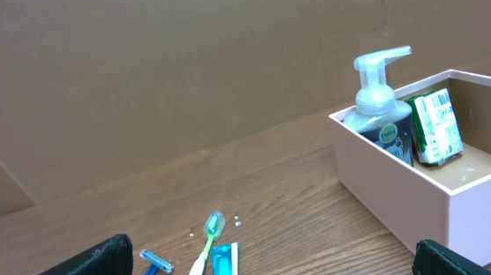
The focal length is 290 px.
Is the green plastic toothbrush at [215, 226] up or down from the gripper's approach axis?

Down.

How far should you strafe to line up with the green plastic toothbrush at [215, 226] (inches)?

Left by 3.1 inches.

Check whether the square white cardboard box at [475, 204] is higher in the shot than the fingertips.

Yes.

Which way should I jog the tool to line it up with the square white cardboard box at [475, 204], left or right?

Right.

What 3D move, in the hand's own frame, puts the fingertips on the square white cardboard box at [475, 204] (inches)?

Right by 5.6 inches, then down by 2.1 inches, then forward by 3.7 inches.

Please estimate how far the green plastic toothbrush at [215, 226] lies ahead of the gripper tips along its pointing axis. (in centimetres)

21.9 centimetres.

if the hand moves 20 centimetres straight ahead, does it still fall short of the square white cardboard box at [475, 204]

No.

